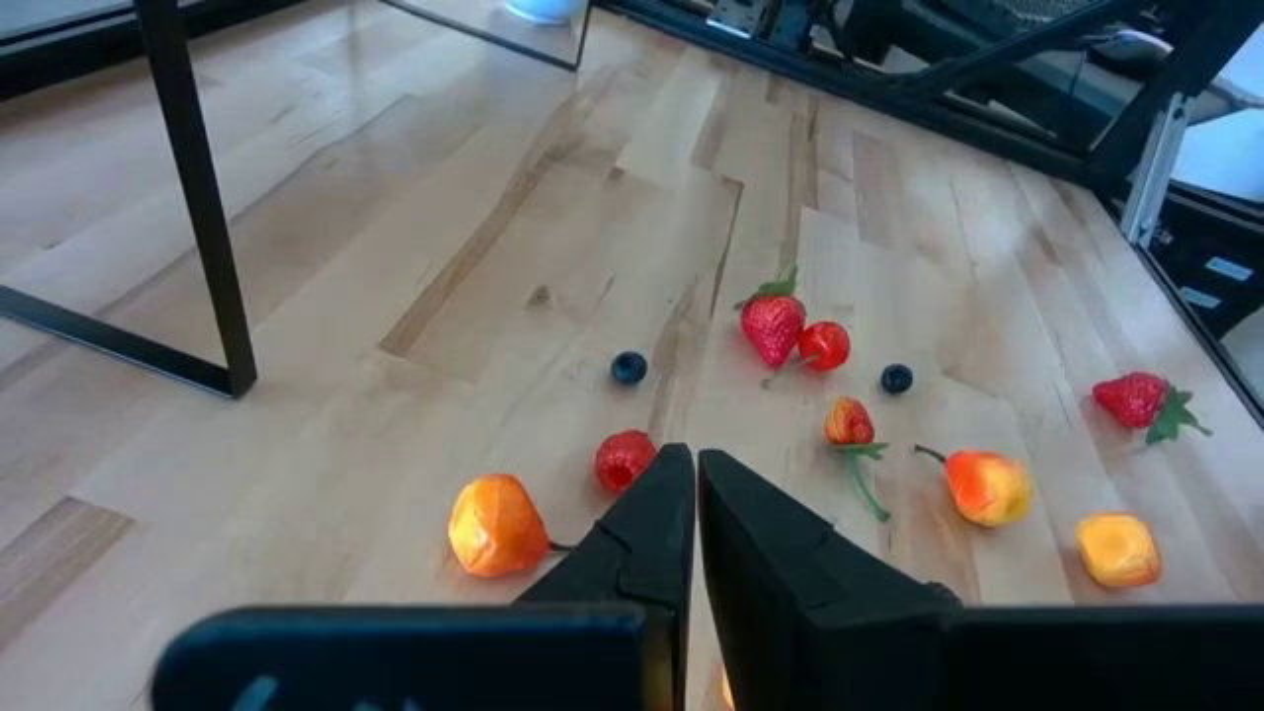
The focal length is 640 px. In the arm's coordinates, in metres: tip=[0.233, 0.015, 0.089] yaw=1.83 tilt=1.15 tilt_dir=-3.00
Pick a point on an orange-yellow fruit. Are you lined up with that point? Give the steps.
Orange-yellow fruit: at (498, 536)
Spot straight below the gripper: (572, 697)
Offset right in the image ≈ -0.031 m
Offset up in the image ≈ 0.037 m
Image right, in the arm's axes = (cos(yaw), sin(yaw)) = (cos(1.83), sin(1.83)) = (-0.256, 0.967)
Image up, in the arm's axes = (-sin(yaw), cos(yaw)) = (-0.967, -0.256)
Move = offset right · image right + offset up · image up = -0.031 · (-0.256, 0.967) + 0.037 · (-0.967, -0.256) = (-0.028, -0.039) m
Goal = tip + move = (0.233, 0.015) + (-0.028, -0.039) = (0.205, -0.024) m
Length of the move = √((-0.028)² + (-0.039)²) = 0.048 m
Lined up (within 0.02 m)? 0.048 ≥ 0.02, so no
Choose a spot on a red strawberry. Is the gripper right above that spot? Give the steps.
Red strawberry: at (775, 315)
Spot straight below the gripper: (572, 697)
Offset right in the image ≈ 0.087 m
Offset up in the image ≈ 0.181 m
Image right, in the arm's axes = (cos(yaw), sin(yaw)) = (cos(1.83), sin(1.83)) = (-0.256, 0.967)
Image up, in the arm's axes = (-sin(yaw), cos(yaw)) = (-0.967, -0.256)
Move = offset right · image right + offset up · image up = 0.087 · (-0.256, 0.967) + 0.181 · (-0.967, -0.256) = (-0.197, 0.038) m
Goal = tip + move = (0.233, 0.015) + (-0.197, 0.038) = (0.036, 0.053) m
Length of the move = √((-0.197)² + 0.038²) = 0.201 m
Lined up (within 0.02 m)? 0.201 ≥ 0.02, so no
